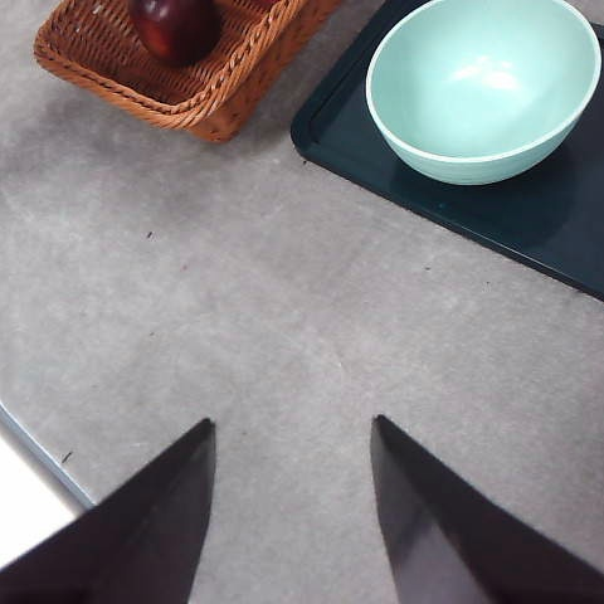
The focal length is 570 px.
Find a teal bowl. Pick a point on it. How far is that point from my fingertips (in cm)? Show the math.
Where the fingertips would meet: pixel (295, 436), depth ≈ 12.3 cm
Teal bowl: pixel (480, 84), depth ≈ 35.6 cm
Forward = object depth − fingertip depth = 35.6 − 12.3 = 23.3 cm
Right of the fingertips ≈ 11.7 cm
Down from the fingertips ≈ -16.4 cm
Straight-line distance = √(forward² + right² + down²) = √(23.3² + 11.7² + (-16.4)²) = 30.8 cm
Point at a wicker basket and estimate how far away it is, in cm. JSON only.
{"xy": [88, 44], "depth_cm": 45.9}
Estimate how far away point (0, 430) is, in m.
0.378
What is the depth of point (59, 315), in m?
0.400
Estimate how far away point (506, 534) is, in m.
0.077
